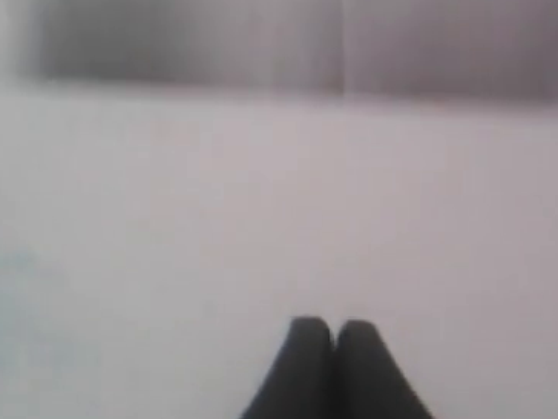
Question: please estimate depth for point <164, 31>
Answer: 26.0 in

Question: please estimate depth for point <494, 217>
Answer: 21.4 in

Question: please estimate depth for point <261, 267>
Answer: 20.7 in

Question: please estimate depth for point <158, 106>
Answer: 26.3 in

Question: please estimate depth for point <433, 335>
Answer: 18.7 in

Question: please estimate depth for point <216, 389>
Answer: 18.2 in

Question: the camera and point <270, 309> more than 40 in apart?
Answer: no

